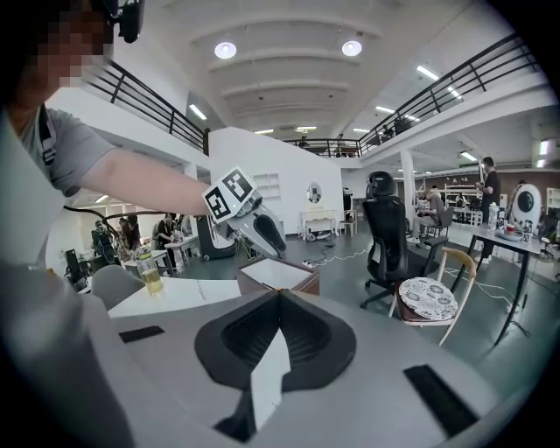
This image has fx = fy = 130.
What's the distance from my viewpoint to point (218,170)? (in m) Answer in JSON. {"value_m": 3.52}
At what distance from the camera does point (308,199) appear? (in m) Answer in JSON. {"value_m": 3.66}
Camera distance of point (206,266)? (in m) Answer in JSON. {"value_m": 2.31}
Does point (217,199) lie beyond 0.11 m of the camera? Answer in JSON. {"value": true}
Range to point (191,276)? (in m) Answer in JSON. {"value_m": 1.93}
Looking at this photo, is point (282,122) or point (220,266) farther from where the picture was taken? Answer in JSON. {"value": "point (282,122)"}
